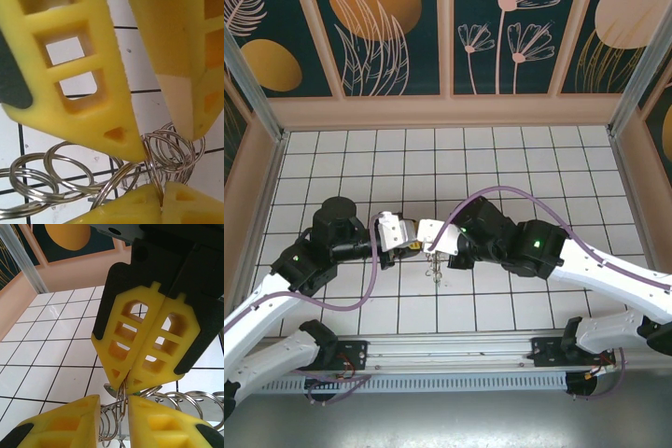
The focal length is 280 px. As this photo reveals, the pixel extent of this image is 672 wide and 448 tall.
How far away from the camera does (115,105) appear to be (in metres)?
0.07

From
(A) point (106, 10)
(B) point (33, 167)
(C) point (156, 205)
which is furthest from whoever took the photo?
(B) point (33, 167)

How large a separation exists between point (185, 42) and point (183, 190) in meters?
0.04

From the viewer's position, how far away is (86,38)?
0.201 ft

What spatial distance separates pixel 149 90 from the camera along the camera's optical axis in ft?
1.32

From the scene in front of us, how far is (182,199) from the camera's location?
0.261ft

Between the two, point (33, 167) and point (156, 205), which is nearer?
point (156, 205)

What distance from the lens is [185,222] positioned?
0.07 meters

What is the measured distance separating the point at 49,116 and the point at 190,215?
0.136 ft

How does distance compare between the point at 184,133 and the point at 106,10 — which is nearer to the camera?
the point at 106,10

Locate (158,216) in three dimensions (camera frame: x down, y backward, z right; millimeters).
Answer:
(26, -70, 12)

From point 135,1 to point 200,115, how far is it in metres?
0.04

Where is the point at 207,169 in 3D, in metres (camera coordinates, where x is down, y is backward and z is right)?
(0.084, -0.402, 0.138)

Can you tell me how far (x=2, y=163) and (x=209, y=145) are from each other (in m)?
0.28

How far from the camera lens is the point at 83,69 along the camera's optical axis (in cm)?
6.0

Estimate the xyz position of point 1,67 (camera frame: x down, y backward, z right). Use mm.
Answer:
(-8, -56, -20)

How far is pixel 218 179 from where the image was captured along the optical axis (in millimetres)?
404

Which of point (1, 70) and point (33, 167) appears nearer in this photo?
point (1, 70)

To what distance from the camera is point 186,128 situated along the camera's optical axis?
3.22 inches

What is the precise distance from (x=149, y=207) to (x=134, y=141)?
0.69 inches

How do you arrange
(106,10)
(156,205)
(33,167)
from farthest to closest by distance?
(33,167) > (156,205) > (106,10)

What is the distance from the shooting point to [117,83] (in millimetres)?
64

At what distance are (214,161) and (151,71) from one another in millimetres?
163
